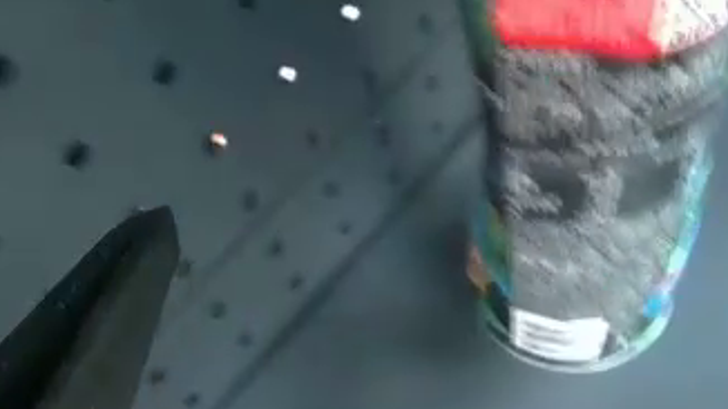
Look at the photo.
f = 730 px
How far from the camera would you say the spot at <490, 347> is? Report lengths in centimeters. About 23.5 centimeters
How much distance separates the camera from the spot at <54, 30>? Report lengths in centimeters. About 13.7 centimeters
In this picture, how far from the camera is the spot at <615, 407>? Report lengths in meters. About 0.219 meters
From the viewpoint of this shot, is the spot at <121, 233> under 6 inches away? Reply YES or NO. YES
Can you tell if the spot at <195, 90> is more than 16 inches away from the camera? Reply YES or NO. NO
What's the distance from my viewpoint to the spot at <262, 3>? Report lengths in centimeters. About 17.0 centimeters
